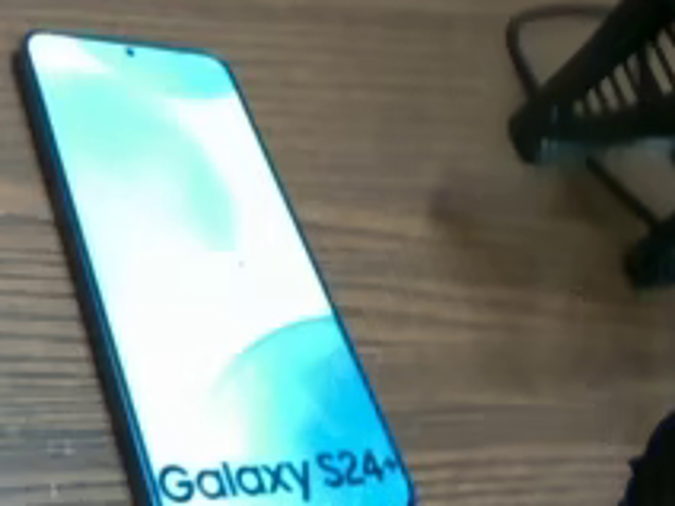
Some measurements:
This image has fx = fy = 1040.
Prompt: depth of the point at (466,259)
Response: 37 centimetres.

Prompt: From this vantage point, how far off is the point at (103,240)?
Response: 27 centimetres or so.

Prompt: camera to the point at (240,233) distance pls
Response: Roughly 30 centimetres.

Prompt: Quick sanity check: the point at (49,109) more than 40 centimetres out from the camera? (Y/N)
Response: N

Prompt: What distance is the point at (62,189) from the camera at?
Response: Its depth is about 27 centimetres.

